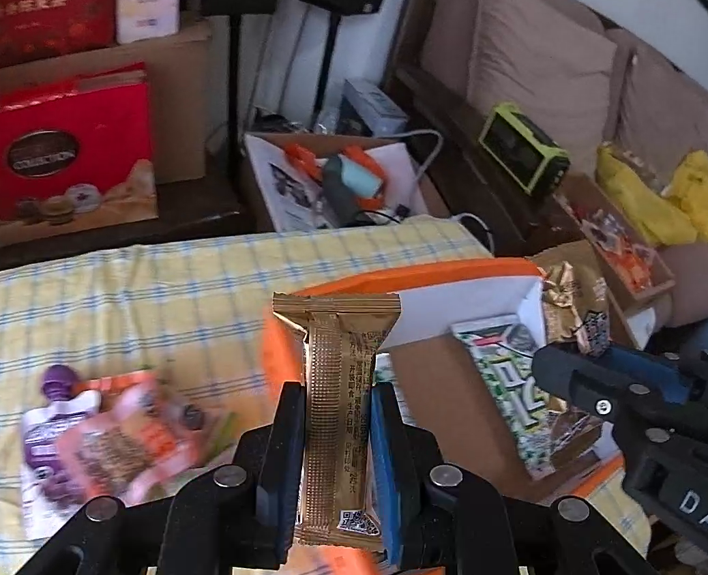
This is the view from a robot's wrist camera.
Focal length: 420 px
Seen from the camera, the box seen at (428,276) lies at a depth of 30.1 cm.
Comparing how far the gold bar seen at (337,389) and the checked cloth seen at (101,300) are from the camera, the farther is the checked cloth.
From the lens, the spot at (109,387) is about 23.3 cm away.
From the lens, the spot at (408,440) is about 9.4 cm away.
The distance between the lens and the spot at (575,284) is 14.2 cm.
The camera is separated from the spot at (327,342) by 12.0 cm.
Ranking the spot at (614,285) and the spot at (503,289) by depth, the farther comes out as the spot at (614,285).
